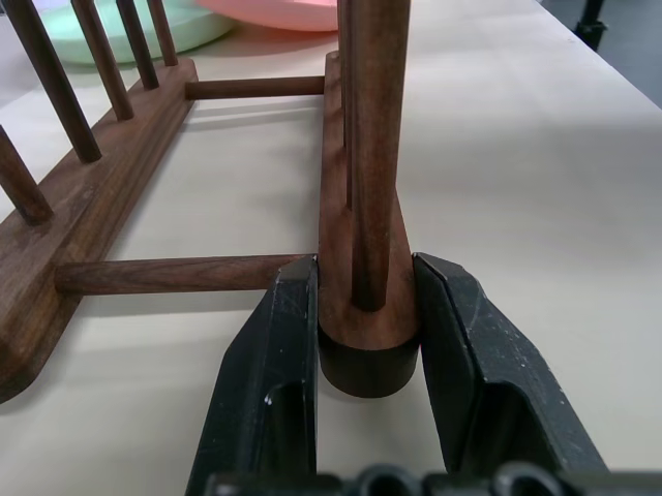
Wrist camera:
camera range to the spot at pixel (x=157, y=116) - 184 mm
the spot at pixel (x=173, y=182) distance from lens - 193 mm
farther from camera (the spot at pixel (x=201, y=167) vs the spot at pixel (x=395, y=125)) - the spot at pixel (x=201, y=167)
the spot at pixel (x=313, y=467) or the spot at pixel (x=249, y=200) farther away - the spot at pixel (x=249, y=200)
